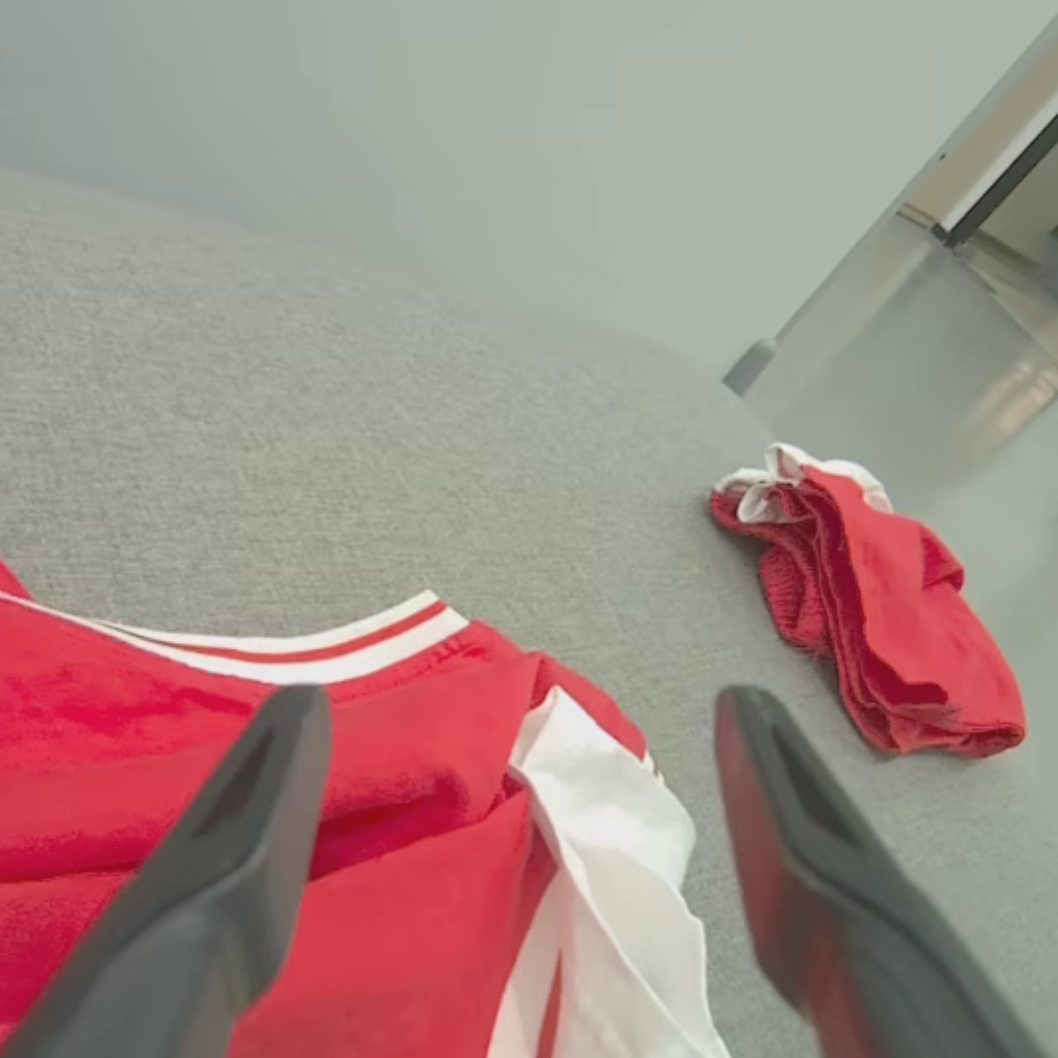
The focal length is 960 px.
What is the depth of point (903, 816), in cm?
40.4
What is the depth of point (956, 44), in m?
0.910
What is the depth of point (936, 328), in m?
3.166
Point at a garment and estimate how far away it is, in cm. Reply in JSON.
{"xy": [863, 577], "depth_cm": 41.5}
